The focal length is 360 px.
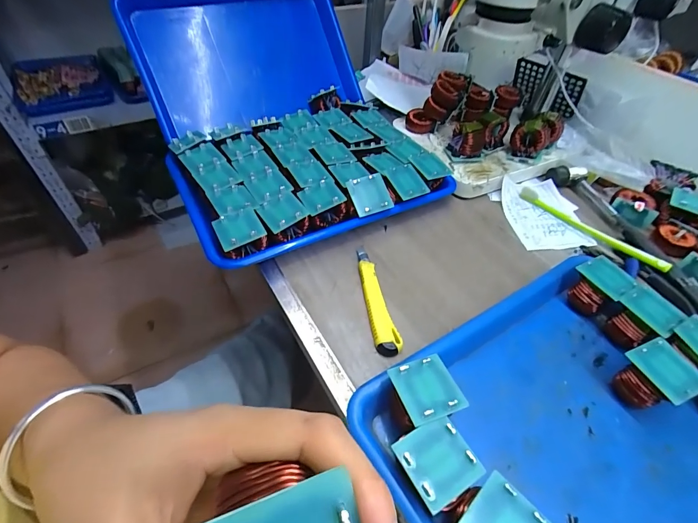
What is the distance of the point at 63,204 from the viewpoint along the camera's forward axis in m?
1.27

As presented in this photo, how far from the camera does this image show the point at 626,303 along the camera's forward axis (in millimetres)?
343

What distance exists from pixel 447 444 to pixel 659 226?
1.431 ft

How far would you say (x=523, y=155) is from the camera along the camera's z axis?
0.53m

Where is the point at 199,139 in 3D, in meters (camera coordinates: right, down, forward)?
(-0.194, -0.159, 0.469)

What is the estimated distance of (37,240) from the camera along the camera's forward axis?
1349 millimetres

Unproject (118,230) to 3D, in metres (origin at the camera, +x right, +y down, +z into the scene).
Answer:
(-0.893, -0.121, 1.396)

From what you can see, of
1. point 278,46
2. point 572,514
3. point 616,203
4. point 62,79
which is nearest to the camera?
point 572,514

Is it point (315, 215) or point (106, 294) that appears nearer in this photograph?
point (315, 215)

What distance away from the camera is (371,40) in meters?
0.77

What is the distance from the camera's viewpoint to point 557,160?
1.810ft

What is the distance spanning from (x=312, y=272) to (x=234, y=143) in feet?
0.74

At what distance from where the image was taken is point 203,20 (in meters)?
0.57

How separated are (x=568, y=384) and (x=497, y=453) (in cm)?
10.3

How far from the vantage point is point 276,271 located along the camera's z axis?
400 mm

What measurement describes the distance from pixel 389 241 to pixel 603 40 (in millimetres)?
383

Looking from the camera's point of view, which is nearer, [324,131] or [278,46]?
[324,131]

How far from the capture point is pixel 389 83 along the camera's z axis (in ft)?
2.06

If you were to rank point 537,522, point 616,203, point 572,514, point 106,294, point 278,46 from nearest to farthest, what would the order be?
1. point 537,522
2. point 572,514
3. point 616,203
4. point 278,46
5. point 106,294

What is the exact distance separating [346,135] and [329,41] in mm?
376

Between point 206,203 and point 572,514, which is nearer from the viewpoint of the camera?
point 572,514

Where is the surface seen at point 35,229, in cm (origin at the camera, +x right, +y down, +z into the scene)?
(-115.2, -11.7, 132.1)

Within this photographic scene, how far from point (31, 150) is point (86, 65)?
0.42 meters
